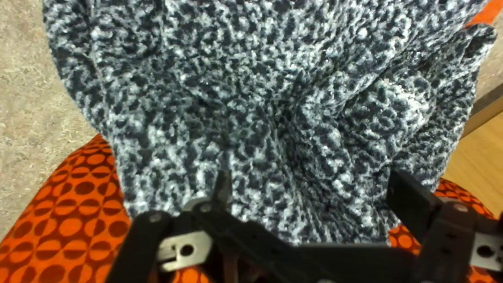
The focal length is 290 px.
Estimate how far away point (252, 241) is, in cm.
8.9
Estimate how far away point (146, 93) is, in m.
0.208
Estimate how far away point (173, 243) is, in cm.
11.0
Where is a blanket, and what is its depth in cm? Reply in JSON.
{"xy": [244, 78], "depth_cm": 25.1}
